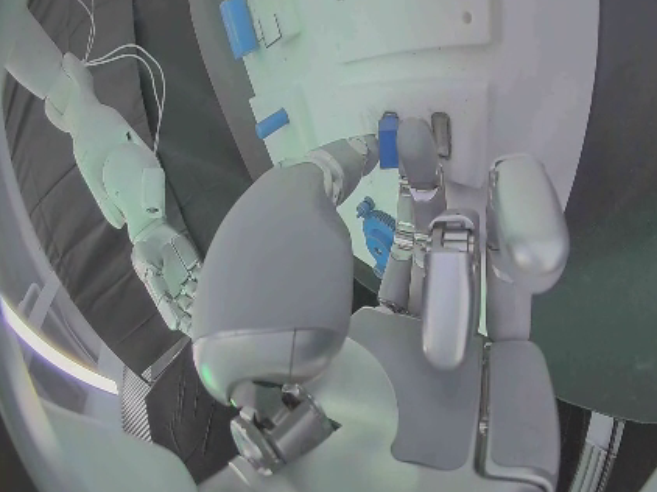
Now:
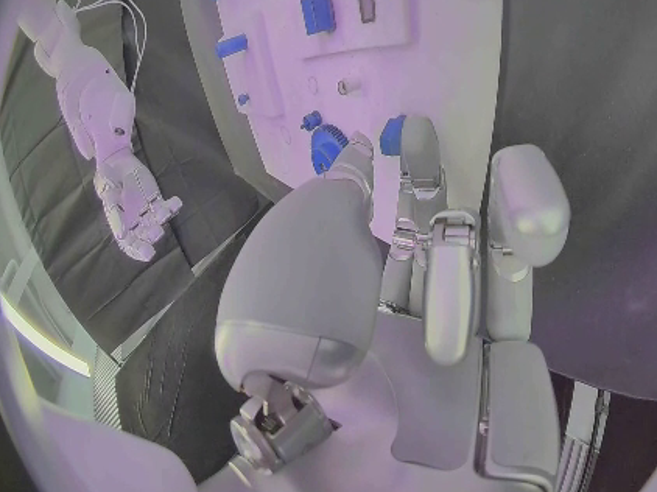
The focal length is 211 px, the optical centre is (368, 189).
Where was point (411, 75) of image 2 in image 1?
[478, 207]
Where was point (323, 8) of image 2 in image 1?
[391, 134]
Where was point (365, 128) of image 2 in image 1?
hidden
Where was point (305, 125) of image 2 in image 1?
[360, 214]
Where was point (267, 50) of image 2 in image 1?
[312, 130]
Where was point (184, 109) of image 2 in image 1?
[208, 140]
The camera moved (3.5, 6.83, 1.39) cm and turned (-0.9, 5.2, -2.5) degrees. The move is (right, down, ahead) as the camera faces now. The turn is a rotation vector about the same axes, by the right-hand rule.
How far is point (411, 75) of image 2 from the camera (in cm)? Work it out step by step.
Same point in image 1: (478, 207)
Lens distortion: too large to triangulate
Estimated depth ~ 12.5 cm
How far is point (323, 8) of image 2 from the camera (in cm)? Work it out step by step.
Same point in image 1: (391, 134)
Lens distortion: too large to triangulate
Estimated depth ~ 12.3 cm
